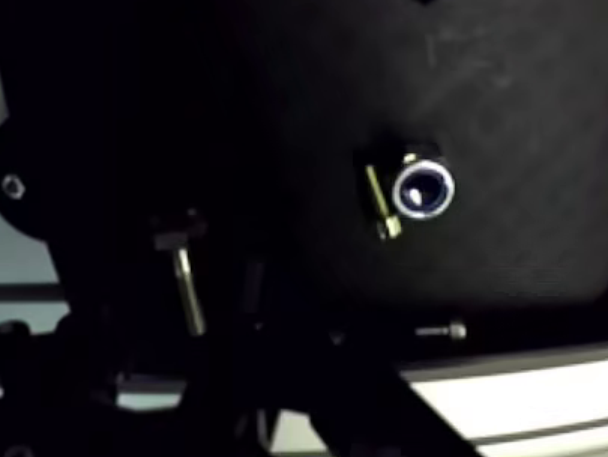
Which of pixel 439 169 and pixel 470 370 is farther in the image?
pixel 470 370

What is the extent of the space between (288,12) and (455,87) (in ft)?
0.17

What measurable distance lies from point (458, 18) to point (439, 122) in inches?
1.21

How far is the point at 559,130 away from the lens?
16.0 centimetres

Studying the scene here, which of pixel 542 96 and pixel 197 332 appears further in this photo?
pixel 197 332

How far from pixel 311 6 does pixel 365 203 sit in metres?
0.06

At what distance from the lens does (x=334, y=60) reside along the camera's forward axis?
150mm

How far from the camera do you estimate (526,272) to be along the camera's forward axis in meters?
0.19

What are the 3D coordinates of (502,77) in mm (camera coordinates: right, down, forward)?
(56, -42, 152)

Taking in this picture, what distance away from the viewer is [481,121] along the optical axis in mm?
159

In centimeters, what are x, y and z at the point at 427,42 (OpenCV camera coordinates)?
(3.3, -5.0, 14.7)

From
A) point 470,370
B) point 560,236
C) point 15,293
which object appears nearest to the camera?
point 560,236

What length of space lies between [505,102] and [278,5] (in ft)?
0.23

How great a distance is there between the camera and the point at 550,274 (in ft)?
0.62

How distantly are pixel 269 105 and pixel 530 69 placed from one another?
0.247 ft

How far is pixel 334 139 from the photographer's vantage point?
162 mm

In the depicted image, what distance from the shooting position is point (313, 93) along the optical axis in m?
0.15

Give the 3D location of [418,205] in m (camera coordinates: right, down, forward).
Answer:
(0.032, -0.007, 0.162)

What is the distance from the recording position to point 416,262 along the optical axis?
0.18 m

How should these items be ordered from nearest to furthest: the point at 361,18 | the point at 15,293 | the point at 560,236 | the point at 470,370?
1. the point at 361,18
2. the point at 560,236
3. the point at 15,293
4. the point at 470,370

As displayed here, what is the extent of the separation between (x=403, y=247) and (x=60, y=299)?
0.12 meters

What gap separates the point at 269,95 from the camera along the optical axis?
0.15 m

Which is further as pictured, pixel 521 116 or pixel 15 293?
pixel 15 293
